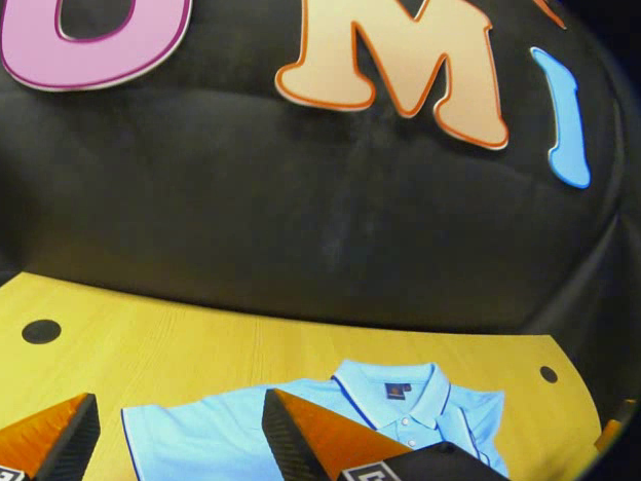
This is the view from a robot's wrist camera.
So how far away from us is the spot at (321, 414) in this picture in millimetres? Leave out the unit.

122

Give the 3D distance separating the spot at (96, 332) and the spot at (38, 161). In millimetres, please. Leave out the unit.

262

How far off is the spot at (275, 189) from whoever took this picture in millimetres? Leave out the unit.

368

